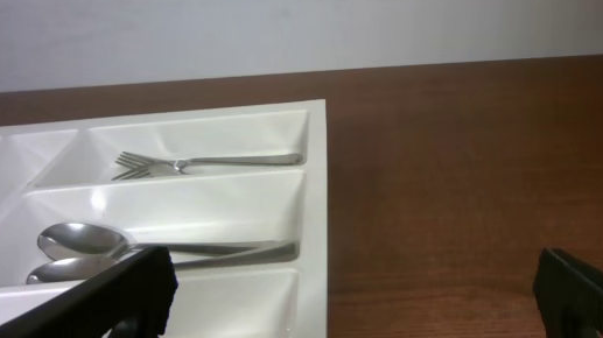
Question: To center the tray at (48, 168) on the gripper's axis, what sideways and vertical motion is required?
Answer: Shift 28.9 centimetres to the left and 11.3 centimetres down.

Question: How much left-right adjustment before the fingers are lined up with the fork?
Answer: Roughly 23.8 centimetres to the left for the fork.

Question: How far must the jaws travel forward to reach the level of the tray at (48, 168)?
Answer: Around 23.4 centimetres forward.

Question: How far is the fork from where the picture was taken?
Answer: Somewhere near 40.9 centimetres.

